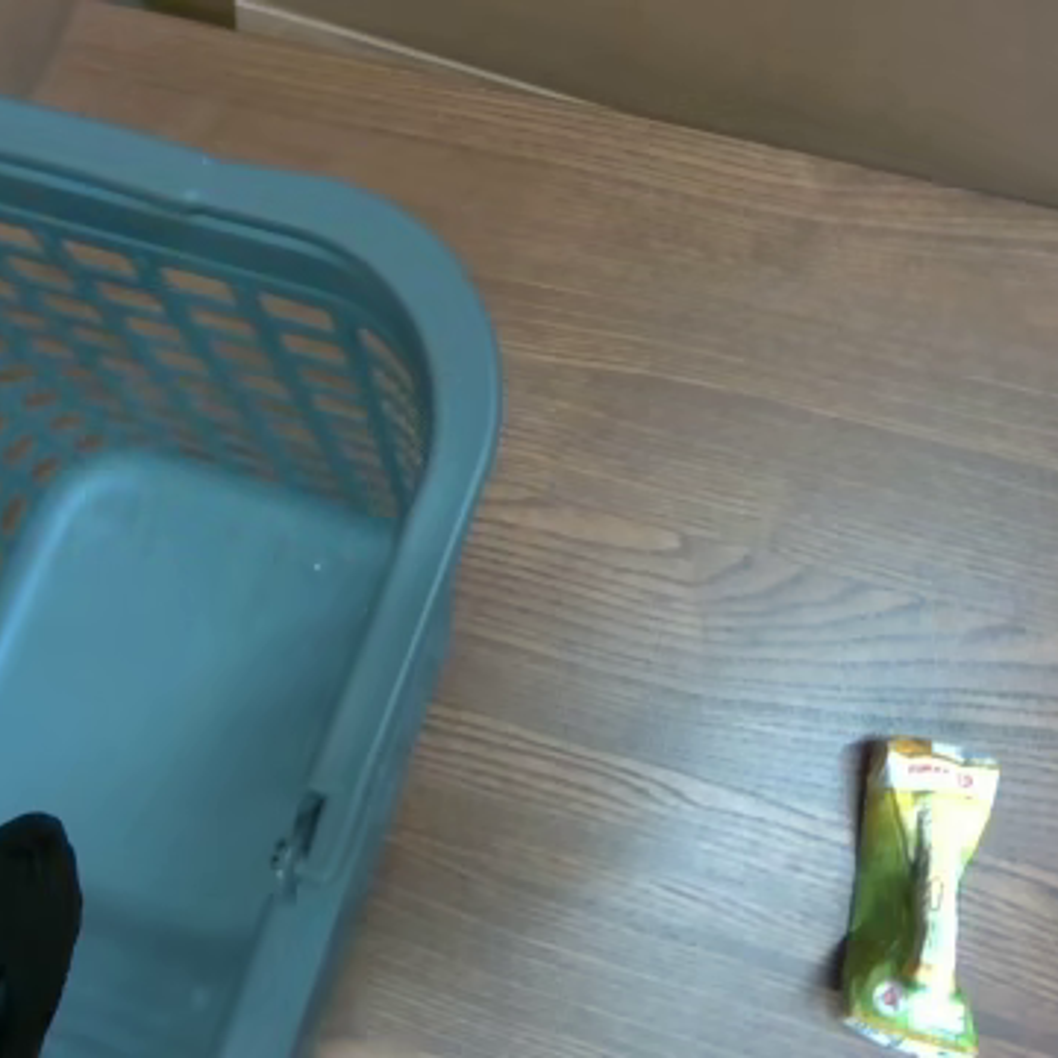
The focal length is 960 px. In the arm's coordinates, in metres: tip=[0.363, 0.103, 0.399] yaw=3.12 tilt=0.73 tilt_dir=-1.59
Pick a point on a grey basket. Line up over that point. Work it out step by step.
Grey basket: at (57, 371)
Where the gripper would land: (558, 814)
Error right in the image ≈ -0.225 m
Error up in the image ≈ 0.188 m
Image right, in the arm's axes = (cos(yaw), sin(yaw)) = (cos(3.12), sin(3.12)) = (-1.000, 0.022)
Image up, in the arm's axes = (-sin(yaw), cos(yaw)) = (-0.022, -1.000)
Move = error right · image right + error up · image up = -0.225 · (-1.000, 0.022) + 0.188 · (-0.022, -1.000) = (0.221, -0.193) m
New position = tip + move = (0.363, 0.103) + (0.221, -0.193) = (0.584, -0.090) m
Length of the move = √(0.221² + (-0.193)²) = 0.293 m
Lined up to begin with (within 0.02 m)? 0.293 ≥ 0.02, so no
